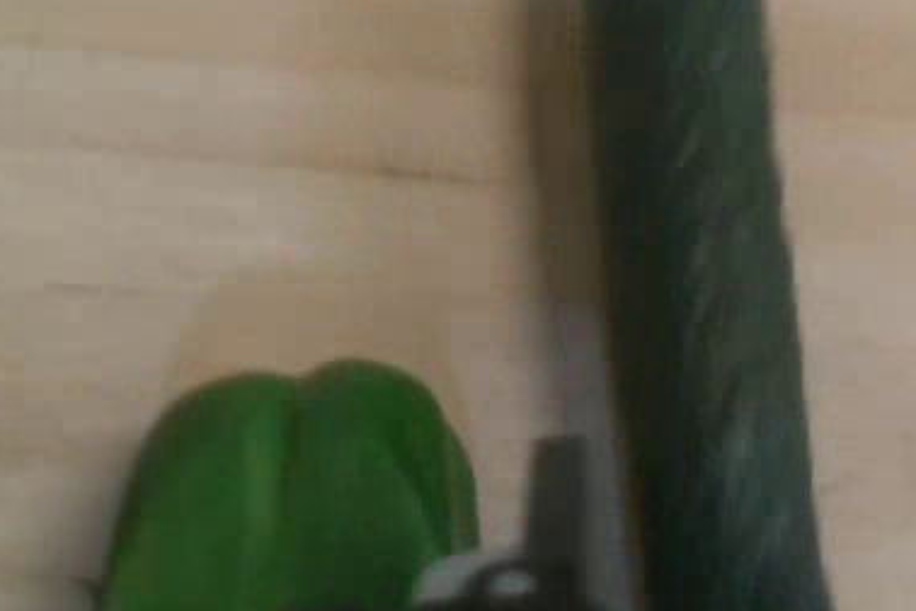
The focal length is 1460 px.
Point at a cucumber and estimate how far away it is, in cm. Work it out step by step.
Pixel: (694, 238)
Edge pixels: (604, 260), (785, 239)
Span in the image = sqrt((785 - 604)^2 + (260 - 239)^2) = 182 px
Physical span ≈ 3.6 cm
Distance from the camera = focal length * physical span / span in the image = 1460 * 3.6 / 182 = 28.9 cm
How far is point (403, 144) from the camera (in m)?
0.331
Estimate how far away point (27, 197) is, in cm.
31.8
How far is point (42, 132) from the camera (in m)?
0.323
